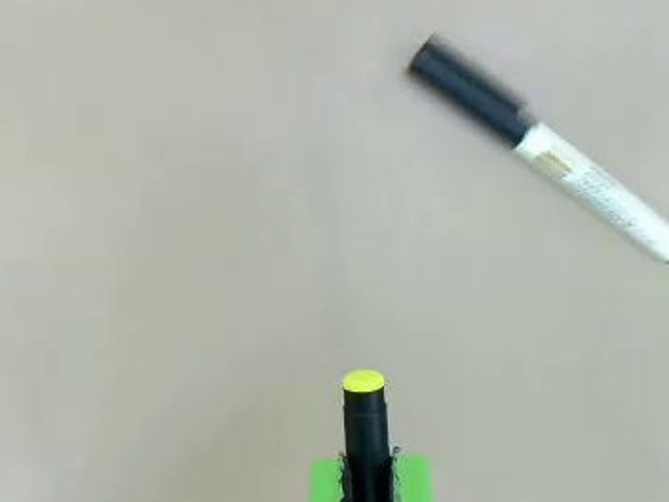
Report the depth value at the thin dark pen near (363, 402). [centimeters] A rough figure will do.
~13 cm
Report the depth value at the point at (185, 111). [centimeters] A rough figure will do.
~25 cm
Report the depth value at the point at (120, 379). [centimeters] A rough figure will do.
~26 cm
